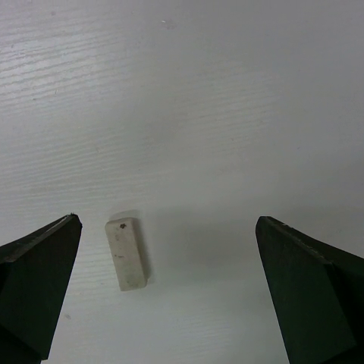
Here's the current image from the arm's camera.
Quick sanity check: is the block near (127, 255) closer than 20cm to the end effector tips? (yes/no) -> Yes.
